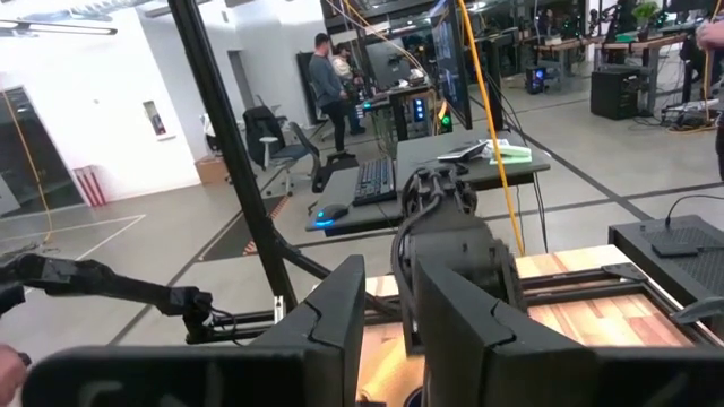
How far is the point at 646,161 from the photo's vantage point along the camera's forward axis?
3264 millimetres

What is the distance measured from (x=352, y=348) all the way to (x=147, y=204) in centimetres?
601.3

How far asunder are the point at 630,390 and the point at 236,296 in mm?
2847

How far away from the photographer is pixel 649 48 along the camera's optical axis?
152.24 inches

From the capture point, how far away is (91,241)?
439.1cm

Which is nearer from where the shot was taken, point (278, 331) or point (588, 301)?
point (278, 331)

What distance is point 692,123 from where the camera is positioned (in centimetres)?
369.8

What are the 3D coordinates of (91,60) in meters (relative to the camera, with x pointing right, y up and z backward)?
(-3.476, 1.884, -4.661)

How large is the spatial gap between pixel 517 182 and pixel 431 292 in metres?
1.128

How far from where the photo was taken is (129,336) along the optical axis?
2.456m

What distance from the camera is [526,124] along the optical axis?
5034mm

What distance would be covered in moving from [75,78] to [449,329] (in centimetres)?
617.7

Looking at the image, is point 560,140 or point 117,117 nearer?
point 560,140

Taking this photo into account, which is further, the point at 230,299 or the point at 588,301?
the point at 230,299

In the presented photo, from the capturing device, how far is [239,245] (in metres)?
3.431

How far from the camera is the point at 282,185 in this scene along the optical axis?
15.479 feet

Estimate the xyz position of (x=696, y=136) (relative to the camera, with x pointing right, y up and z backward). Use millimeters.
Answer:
(3320, 684, -3540)

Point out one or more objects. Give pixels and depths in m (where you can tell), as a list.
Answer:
- keyboard [373,179]: 1.426 m
- desk [416,154]: 1.428 m
- person [328,78]
